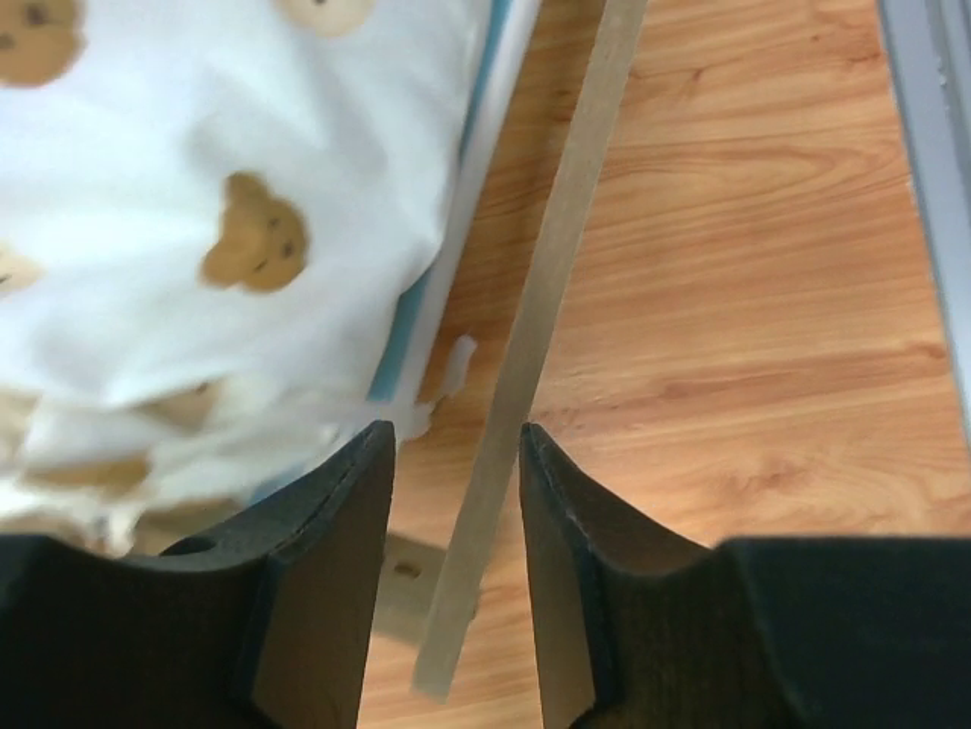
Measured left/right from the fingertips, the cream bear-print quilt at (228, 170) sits 7 centimetres to the left.
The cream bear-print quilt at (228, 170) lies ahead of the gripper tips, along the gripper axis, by 7 centimetres.
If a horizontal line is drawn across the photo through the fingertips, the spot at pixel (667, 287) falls above it.
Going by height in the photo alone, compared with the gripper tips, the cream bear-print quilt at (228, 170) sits higher.
